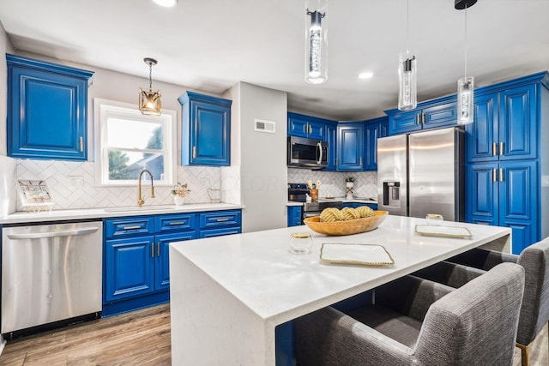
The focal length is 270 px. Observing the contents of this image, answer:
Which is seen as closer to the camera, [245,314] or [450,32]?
[245,314]

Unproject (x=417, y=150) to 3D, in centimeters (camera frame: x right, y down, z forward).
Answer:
(188, -43, 351)

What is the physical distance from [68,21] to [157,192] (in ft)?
6.04

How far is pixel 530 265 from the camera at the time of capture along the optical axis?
4.09ft

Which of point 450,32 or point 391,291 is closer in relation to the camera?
point 391,291

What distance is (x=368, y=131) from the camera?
4.77 metres

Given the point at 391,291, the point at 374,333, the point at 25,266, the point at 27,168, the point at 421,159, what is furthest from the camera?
the point at 421,159

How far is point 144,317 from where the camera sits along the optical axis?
2.46 m

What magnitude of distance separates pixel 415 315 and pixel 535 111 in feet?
9.61

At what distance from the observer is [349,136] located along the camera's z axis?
4.84 metres

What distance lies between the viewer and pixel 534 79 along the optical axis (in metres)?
2.79

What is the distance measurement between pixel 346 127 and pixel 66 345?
462cm

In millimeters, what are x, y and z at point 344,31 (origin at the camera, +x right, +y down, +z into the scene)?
(582, -1265, 2215)

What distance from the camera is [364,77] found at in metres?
3.20

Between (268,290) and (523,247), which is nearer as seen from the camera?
(268,290)

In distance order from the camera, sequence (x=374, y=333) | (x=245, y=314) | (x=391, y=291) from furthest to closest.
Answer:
(x=391, y=291)
(x=374, y=333)
(x=245, y=314)

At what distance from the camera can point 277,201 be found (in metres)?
3.69

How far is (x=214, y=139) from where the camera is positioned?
342 cm

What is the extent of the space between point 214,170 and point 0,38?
2309mm

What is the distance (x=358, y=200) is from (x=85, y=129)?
405 cm

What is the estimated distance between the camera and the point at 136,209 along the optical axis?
2768 mm

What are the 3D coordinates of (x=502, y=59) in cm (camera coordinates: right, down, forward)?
(230, -125, 269)

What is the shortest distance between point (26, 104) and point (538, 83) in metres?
4.97
